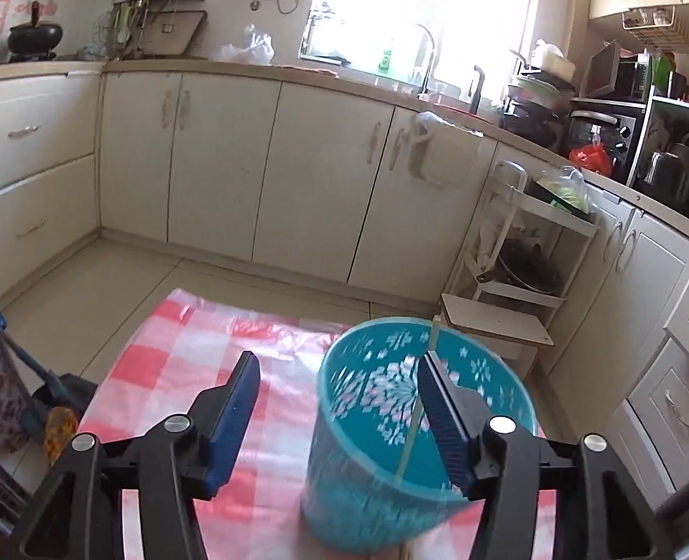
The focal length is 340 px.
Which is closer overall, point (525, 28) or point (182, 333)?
point (182, 333)

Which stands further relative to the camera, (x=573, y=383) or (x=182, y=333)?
(x=573, y=383)

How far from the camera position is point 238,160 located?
1070 mm

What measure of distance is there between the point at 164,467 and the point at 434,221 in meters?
1.169

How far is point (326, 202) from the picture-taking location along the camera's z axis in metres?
1.134

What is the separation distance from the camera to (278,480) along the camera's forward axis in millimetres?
248

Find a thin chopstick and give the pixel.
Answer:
[412,439]

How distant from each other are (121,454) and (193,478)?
2.4cm

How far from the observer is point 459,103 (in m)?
1.388

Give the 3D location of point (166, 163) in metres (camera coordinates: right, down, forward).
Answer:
(-0.658, -0.430, 1.072)

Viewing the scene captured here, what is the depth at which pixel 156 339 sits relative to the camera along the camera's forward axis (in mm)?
339

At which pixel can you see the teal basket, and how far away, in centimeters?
(497, 399), 19.7 centimeters

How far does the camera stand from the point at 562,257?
3.462 ft

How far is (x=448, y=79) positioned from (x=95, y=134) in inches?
64.24

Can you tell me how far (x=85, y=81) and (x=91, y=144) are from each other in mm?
275

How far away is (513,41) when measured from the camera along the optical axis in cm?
125.2

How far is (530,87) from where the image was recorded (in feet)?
3.580

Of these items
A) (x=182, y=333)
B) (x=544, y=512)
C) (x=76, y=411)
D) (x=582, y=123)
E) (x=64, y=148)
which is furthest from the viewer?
(x=582, y=123)

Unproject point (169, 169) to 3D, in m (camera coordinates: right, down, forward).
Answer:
(-0.648, -0.408, 1.083)
